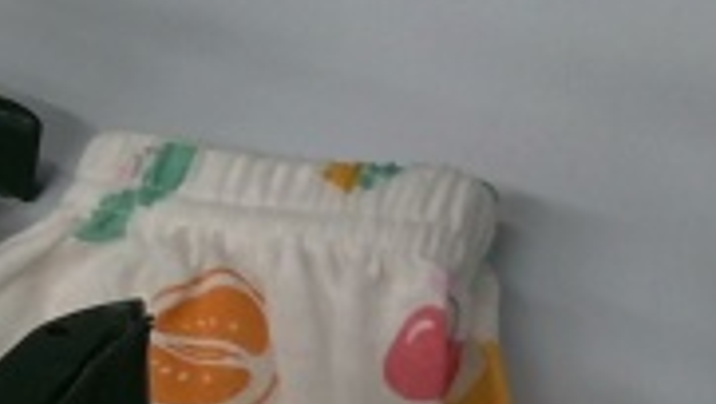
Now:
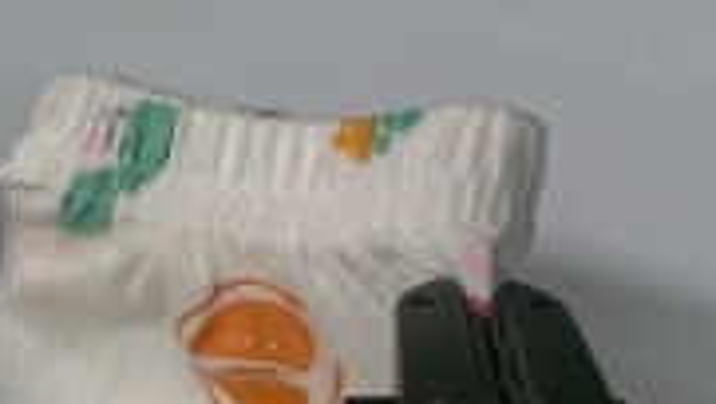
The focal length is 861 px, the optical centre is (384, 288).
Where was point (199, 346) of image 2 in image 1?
moved
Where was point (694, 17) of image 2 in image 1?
[542, 43]
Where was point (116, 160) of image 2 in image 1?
moved
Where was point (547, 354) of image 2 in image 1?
on the gripper
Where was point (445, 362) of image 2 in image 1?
on the gripper
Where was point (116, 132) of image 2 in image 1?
moved
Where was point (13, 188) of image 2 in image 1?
moved
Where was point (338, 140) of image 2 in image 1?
moved
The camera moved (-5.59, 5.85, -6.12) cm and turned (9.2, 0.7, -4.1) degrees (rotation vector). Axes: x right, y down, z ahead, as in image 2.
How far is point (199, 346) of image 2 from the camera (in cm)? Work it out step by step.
Match in image 1: it moved, so can't triangulate
Depth ≈ 14.0 cm
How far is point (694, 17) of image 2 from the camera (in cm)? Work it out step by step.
Match in image 1: (542, 43)
Lens distortion: small
Without the rotation = (542, 43) rotated by (-9.2, -0.7, 4.1) degrees = (538, 198)
Shift in y = 198 - 17 = 181 px
Pixels from centre = 198 - 288 = -90 px
Depth = (focal length · move down - pixels from centre · move ahead) / shift = (861 · 5.85 - (-90) · (-6.12)) / 181 = (5036.85 - 550.8) / 181 = 4486.05 / 181 = 24.8 cm
